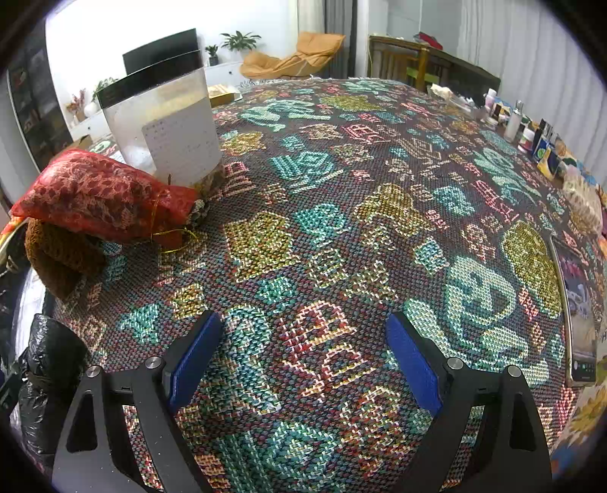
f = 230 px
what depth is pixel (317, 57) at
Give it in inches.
Roughly 61.9 inches.
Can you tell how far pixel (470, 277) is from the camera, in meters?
That's 0.136 meters.
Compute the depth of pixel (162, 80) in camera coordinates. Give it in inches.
Looks like 4.1 inches.
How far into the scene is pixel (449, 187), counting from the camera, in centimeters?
20.4 centimeters or so.
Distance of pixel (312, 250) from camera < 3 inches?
nope
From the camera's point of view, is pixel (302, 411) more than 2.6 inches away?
yep
